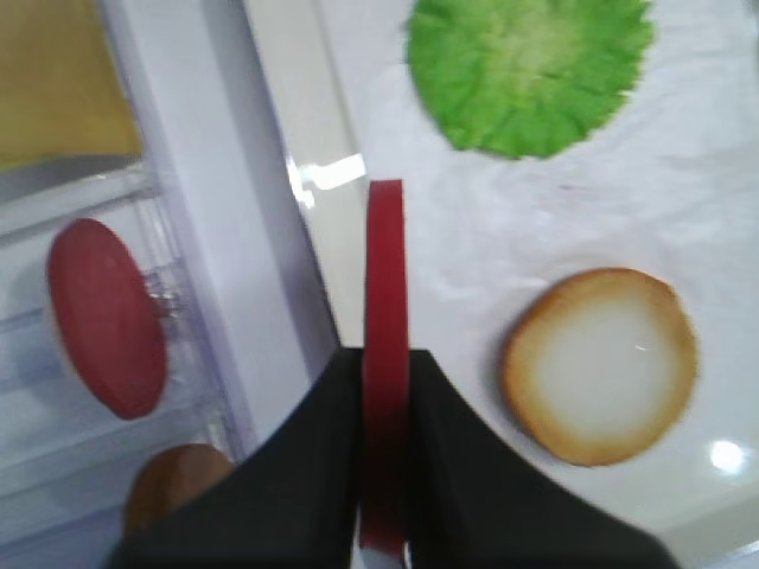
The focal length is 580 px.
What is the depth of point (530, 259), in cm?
28.8
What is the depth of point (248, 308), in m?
0.285
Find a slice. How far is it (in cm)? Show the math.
Location: (601, 360)
Endpoints: (527, 428), (679, 302)
Size in the image = √((679 − 527)² + (428 − 302)²) = 197 px
True size ≈ 9.4 cm
Depth = focal length × true size / size in the image = 580 × 9.4 / 197 = 27.7 cm
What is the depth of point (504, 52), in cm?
27.5
